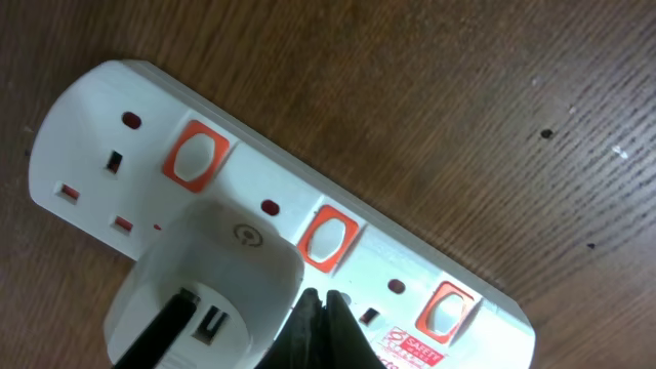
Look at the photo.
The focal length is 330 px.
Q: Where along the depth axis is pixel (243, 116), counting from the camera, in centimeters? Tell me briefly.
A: Estimated at 14.2 cm.
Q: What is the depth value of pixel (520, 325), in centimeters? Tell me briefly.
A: Estimated at 13.4 cm.
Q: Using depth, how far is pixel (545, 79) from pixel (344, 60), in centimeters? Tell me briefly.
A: Around 7.8 cm.
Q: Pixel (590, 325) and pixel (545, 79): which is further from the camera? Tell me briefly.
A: It's pixel (590, 325).
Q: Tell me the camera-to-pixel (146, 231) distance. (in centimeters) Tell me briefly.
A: Looks like 13.3 cm.
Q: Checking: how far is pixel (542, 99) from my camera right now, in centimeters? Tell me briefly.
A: About 13.0 cm.
